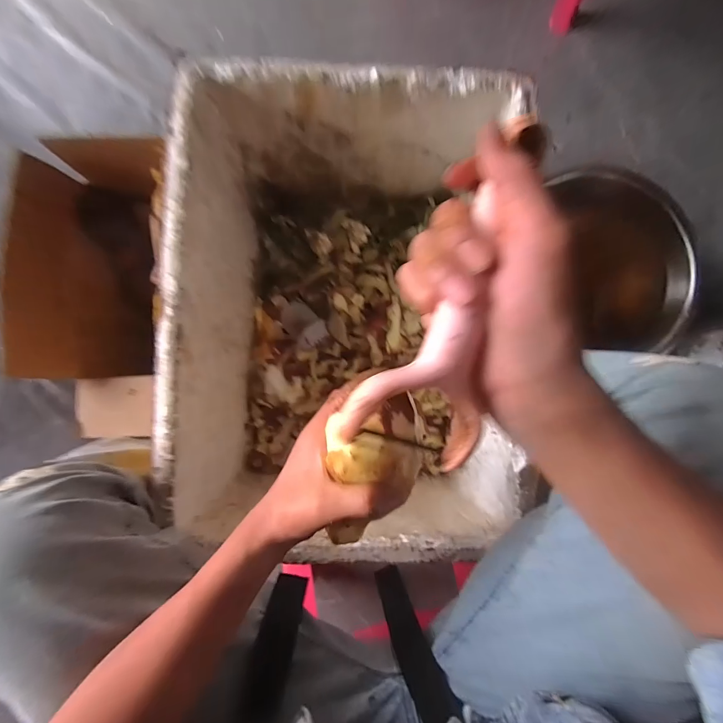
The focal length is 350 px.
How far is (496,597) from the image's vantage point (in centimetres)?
31.0

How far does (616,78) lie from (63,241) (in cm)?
109.9

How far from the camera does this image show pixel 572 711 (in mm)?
215

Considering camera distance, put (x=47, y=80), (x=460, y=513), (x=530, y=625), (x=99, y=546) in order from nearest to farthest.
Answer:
(x=99, y=546)
(x=530, y=625)
(x=460, y=513)
(x=47, y=80)

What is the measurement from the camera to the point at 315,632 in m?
0.320

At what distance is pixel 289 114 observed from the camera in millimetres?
476

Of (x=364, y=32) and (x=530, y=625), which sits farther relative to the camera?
(x=364, y=32)

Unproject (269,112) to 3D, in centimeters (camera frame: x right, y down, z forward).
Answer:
(-12.5, -33.7, 47.5)

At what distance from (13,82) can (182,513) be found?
979 mm

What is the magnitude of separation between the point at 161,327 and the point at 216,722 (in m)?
0.355

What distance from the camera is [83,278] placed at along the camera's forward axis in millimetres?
554

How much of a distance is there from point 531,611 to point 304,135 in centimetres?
63.1

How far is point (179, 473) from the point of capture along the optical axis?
15.95 inches

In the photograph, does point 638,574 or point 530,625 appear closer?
point 638,574

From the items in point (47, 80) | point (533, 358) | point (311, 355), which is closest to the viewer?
point (533, 358)

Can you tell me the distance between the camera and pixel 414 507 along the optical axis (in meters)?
0.500

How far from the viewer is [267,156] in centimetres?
56.9

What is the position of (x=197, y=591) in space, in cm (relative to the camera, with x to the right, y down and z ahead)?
(-10.7, 15.1, 23.0)

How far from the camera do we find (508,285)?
15.1 cm

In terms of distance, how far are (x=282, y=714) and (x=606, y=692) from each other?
0.775 feet

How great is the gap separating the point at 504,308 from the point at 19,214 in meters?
0.603

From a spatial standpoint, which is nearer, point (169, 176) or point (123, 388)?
point (169, 176)

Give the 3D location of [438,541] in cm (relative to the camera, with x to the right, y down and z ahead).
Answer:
(9.0, 21.2, 41.2)
